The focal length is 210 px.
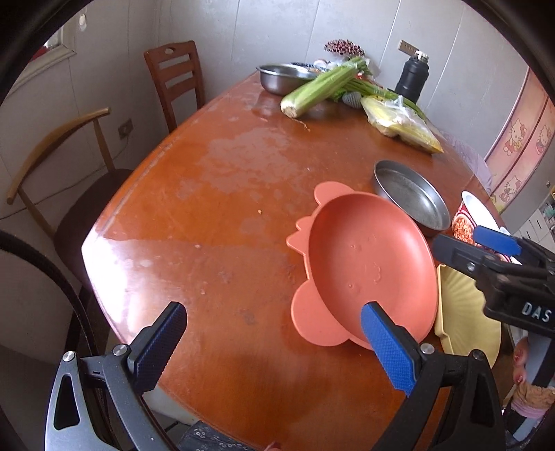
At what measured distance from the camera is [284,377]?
12.6 centimetres

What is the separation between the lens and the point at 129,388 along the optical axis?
0.043m

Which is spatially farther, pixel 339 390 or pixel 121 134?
pixel 121 134

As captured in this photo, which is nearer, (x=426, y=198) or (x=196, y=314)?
(x=196, y=314)

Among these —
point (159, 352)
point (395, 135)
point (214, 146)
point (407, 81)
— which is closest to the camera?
point (159, 352)

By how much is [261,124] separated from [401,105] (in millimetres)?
368

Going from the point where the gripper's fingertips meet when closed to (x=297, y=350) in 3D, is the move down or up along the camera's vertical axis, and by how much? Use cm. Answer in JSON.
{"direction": "down", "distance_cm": 4.2}

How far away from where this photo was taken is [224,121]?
0.314 metres

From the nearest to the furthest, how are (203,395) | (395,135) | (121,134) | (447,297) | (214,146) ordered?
(203,395) → (447,297) → (214,146) → (395,135) → (121,134)

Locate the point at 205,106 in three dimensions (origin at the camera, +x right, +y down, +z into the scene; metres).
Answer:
(-0.142, -0.279, 0.354)

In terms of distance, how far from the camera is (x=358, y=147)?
12.82 inches

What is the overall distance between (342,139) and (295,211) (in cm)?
21.3

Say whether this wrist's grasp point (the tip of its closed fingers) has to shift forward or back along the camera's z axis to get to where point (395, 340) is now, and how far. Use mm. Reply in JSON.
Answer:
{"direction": "back", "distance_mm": 60}

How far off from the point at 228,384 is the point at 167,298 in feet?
0.255

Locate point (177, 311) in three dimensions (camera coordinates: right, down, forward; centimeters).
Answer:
(-5.0, 3.5, 9.6)

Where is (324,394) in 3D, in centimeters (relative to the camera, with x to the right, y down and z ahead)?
(3.5, 10.8, 12.0)

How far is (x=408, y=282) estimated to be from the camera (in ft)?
0.570

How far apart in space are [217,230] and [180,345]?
0.104 meters

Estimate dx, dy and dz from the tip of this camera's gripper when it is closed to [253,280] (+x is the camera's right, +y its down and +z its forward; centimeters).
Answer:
(-1.7, -0.6, 3.5)

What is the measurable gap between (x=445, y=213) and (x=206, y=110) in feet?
1.472

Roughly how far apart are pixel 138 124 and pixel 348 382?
134.8 centimetres

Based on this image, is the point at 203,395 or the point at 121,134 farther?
the point at 121,134

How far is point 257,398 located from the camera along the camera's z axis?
0.115 metres

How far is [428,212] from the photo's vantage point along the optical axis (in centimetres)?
25.4

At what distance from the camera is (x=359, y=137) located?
35.3 cm

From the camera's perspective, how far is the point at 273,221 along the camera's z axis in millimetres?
201

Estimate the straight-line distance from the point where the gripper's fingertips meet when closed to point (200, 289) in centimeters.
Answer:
6.2
